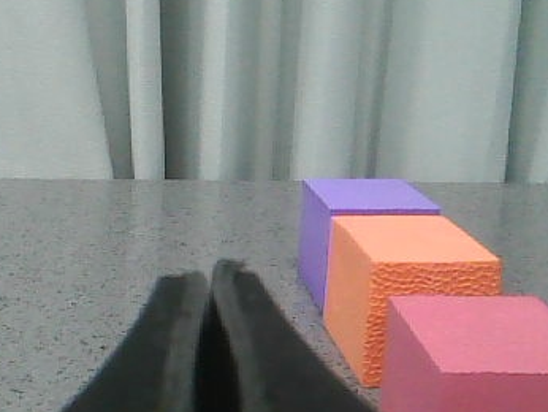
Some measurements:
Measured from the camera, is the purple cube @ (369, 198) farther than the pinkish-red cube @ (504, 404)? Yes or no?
yes
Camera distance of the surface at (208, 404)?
11.1 cm
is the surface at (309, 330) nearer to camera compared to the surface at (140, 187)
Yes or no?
yes
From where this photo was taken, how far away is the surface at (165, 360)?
9.1 cm
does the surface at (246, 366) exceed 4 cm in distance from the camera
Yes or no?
yes
